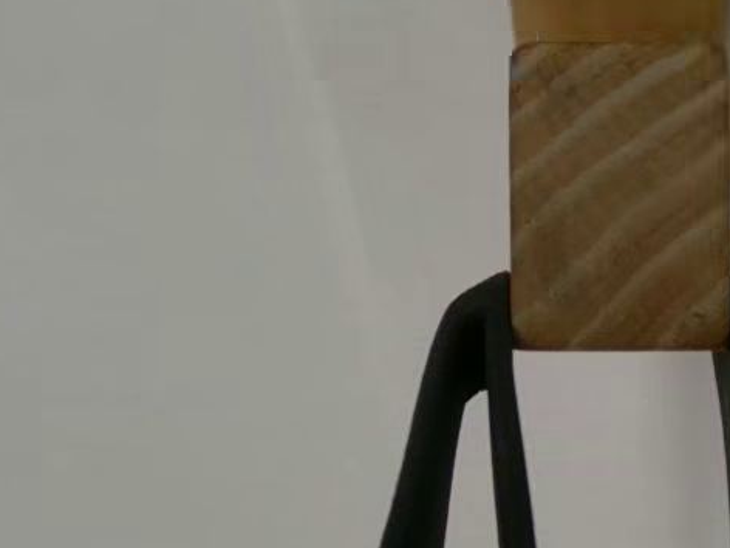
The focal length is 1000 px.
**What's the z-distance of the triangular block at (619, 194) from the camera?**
Approx. 105 millimetres.

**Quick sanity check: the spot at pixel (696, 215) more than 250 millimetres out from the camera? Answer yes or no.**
No.

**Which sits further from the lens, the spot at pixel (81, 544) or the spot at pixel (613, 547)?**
The spot at pixel (81, 544).

